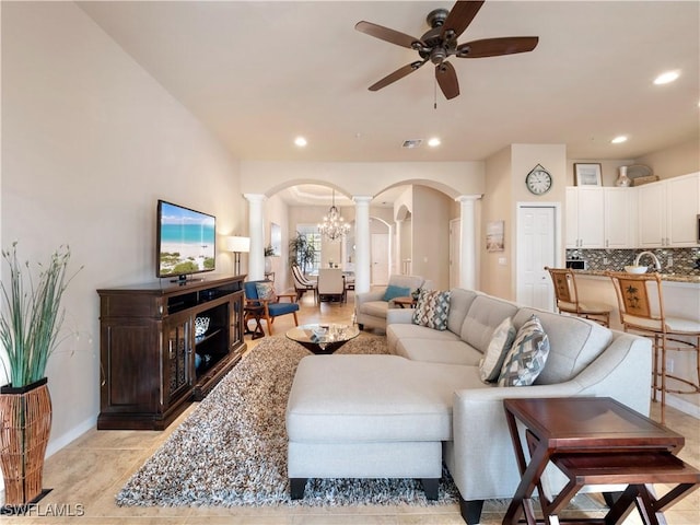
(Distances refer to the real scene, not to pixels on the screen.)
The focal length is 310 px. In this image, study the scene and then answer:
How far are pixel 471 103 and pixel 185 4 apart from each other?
2.83 meters

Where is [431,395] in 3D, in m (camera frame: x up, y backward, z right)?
(-0.70, -1.62, 0.43)

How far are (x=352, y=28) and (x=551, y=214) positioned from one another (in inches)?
162

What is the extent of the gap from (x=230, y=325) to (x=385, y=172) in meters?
3.73

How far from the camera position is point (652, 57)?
8.67ft

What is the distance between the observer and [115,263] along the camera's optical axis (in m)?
2.46

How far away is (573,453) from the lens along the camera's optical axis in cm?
112

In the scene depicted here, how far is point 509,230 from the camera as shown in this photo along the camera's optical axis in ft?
15.9

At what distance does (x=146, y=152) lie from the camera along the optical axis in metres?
2.82

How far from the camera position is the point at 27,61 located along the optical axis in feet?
5.80

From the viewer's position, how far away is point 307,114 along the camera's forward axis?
3682 millimetres

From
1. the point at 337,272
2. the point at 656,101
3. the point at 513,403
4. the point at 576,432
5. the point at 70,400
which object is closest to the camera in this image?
the point at 576,432

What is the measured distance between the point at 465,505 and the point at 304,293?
8.90 meters

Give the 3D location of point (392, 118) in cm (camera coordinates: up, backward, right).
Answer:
(178, -381, 52)

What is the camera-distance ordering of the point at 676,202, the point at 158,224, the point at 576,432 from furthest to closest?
1. the point at 676,202
2. the point at 158,224
3. the point at 576,432

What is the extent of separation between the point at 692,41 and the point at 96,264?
4937 millimetres

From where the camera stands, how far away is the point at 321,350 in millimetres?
2877

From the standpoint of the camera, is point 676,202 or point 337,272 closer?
point 676,202

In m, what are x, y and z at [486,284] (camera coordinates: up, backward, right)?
(-0.41, -5.55, 2.46)

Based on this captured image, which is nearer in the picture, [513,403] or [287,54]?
[513,403]

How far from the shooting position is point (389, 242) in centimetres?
1160

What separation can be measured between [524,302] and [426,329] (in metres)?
2.56

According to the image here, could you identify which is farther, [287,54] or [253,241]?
[253,241]
